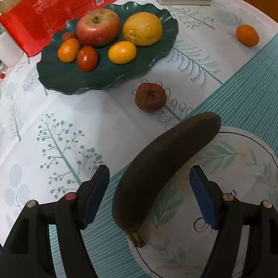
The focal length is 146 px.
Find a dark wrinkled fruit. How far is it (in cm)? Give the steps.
Pixel: (151, 97)
Endpoints: (134, 95), (166, 100)
Span in pixels = √((166 - 134)² + (100 - 95)²) = 32 px
Physical span ≈ 3.2 cm
Distance = focal length · physical span / span in pixels = 146 · 3.2 / 32 = 14.6 cm
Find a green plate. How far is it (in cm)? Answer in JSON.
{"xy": [58, 77], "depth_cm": 17.3}
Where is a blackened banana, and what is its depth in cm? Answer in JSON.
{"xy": [163, 166], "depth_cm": 11.4}
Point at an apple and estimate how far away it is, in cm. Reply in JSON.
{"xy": [98, 27], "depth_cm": 14.9}
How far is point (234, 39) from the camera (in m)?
0.194
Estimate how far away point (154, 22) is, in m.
0.154
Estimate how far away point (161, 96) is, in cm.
14.0
